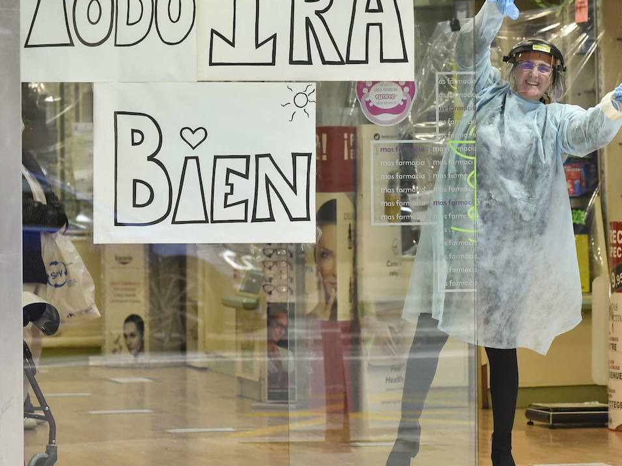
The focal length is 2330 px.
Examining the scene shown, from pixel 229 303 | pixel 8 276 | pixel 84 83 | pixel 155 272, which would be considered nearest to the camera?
pixel 8 276

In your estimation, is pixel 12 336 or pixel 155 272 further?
pixel 155 272

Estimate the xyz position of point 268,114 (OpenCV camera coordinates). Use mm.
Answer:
(-145, -408, 8004)

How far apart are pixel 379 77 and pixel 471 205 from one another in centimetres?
56

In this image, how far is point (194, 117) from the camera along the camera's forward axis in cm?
795

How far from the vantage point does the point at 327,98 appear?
317 inches

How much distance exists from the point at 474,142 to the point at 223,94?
36.4 inches

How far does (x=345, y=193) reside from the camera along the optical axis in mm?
8140

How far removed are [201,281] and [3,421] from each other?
5.06 m

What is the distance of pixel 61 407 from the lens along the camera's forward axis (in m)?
8.20

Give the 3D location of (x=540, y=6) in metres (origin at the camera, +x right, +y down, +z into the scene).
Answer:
(1.19, -1.18, 12.08)

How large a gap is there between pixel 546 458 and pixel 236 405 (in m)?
1.45

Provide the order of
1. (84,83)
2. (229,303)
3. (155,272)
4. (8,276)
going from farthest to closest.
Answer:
(155,272) > (229,303) > (84,83) > (8,276)

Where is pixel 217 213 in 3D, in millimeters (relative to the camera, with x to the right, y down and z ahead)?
(-322, -66, 7995)

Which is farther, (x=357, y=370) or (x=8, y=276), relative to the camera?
(x=357, y=370)

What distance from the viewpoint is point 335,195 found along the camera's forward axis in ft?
26.7

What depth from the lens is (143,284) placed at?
11908 mm

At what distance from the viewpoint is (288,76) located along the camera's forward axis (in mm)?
8002

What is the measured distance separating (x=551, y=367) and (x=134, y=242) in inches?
167

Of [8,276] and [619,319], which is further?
[619,319]

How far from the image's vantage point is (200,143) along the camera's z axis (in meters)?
7.97

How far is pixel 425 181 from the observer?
26.7 ft

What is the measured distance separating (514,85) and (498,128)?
1.10ft
